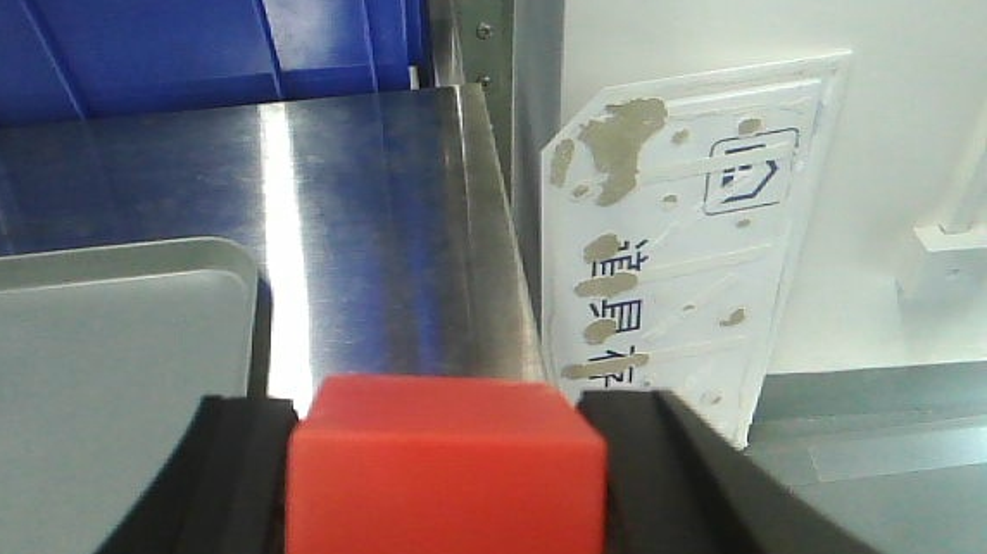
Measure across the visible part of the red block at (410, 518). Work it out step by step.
Actual size ≈ 3.2 cm
Opposite edges: (287, 518), (606, 518)
Size in the image = 606 - 287 = 319 px
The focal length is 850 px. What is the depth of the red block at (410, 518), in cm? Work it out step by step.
Depth = focal length * actual size / size in the image = 850 * 3.2 / 319 = 8.5 cm
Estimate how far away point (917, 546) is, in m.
1.203
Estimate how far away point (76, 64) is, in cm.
53.9
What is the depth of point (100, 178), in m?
0.525
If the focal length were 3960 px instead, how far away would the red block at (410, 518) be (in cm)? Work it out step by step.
Depth = focal length * actual size / size in the image = 3960 * 3.2 / 319 = 39.7 cm
